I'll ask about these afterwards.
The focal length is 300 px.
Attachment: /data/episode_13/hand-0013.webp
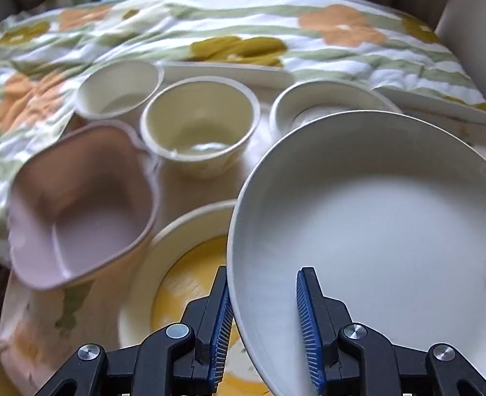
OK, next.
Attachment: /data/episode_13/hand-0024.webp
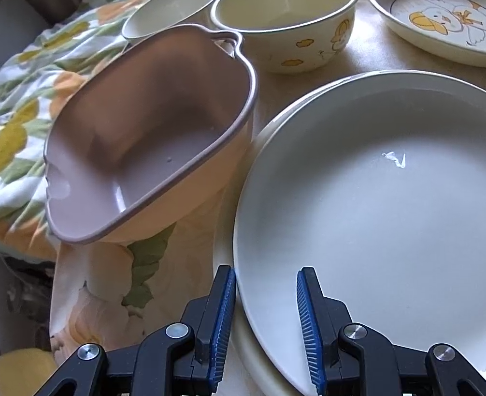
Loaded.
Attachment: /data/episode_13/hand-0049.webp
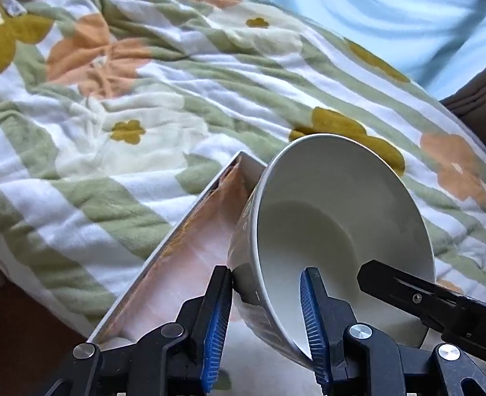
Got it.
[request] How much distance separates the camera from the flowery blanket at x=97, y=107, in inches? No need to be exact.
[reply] Approx. 19 inches
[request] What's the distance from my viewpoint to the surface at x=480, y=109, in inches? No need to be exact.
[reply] Approx. 34 inches
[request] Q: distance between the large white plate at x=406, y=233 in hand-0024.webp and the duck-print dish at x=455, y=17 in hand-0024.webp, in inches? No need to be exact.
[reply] Approx. 10 inches
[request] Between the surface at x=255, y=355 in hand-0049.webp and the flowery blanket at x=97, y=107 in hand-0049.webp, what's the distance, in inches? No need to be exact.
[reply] Approx. 20 inches
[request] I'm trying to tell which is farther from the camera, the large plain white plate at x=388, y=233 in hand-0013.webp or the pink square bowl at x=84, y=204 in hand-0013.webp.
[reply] The pink square bowl
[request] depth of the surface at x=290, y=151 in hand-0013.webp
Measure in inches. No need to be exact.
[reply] Approx. 6 inches
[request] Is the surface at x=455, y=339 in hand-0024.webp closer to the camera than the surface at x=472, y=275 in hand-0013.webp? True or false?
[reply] True
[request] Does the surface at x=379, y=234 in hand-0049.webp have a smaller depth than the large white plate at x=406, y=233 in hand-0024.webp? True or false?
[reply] False
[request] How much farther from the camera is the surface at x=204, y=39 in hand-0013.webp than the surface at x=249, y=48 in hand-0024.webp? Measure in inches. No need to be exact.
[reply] 22 inches
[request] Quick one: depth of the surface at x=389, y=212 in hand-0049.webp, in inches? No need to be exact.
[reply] Approx. 6 inches
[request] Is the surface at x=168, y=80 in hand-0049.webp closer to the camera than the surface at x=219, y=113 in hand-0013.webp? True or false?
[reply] False
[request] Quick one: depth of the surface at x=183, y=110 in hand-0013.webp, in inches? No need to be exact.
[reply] Approx. 12 inches
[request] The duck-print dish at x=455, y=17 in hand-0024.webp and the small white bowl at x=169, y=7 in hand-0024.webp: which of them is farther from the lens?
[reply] The small white bowl
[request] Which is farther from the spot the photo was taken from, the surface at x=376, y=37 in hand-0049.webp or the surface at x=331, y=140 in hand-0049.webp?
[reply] The surface at x=376, y=37 in hand-0049.webp
